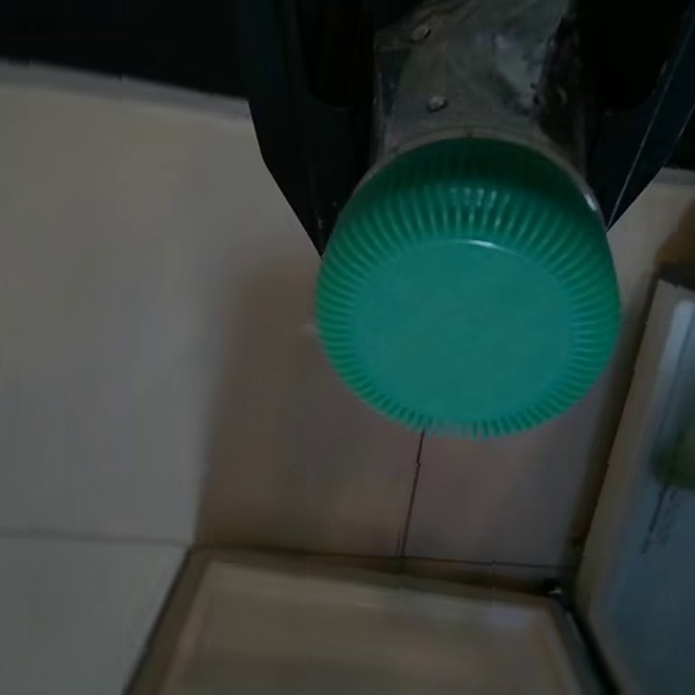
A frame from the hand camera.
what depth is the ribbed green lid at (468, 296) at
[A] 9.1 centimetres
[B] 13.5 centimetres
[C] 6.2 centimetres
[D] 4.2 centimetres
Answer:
C
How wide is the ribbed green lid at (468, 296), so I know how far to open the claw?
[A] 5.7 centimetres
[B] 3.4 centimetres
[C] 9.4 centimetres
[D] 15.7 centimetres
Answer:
B
